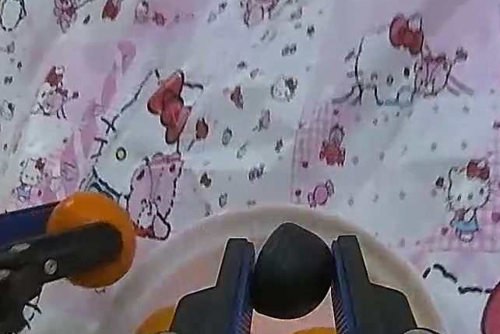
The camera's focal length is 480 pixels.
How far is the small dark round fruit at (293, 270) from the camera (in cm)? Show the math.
True span ≈ 2.3 cm
Endpoints: (278, 319), (307, 230)
Span in the image = √((307 − 278)² + (319 − 230)²) = 94 px
Distance from the camera = focal length × true span / span in the image = 480 × 2.3 / 94 = 11.7 cm
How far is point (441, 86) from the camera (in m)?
0.25
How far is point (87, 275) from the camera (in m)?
0.19
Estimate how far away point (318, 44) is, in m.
0.29
